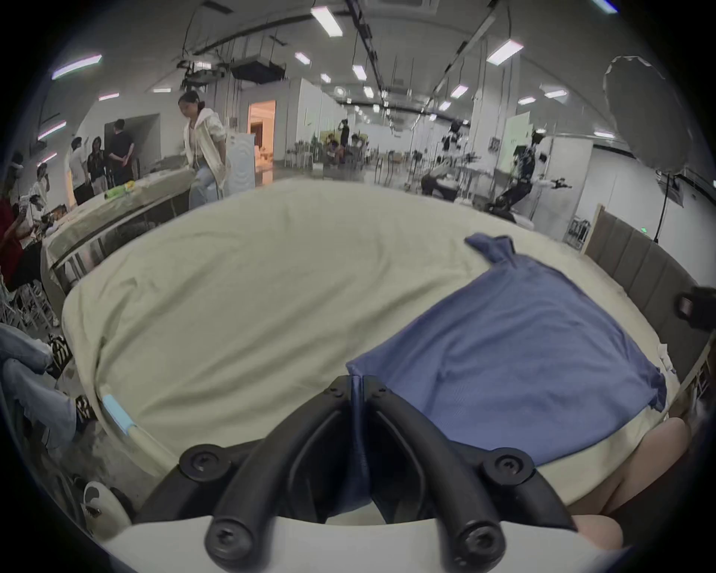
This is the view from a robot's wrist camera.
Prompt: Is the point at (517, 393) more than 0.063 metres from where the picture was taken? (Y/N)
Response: Y

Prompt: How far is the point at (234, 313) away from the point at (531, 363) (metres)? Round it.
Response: 0.32

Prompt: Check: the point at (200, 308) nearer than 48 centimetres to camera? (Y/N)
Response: Y

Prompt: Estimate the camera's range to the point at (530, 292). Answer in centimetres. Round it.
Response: 31

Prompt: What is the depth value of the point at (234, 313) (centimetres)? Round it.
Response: 21

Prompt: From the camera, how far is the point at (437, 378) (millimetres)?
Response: 155

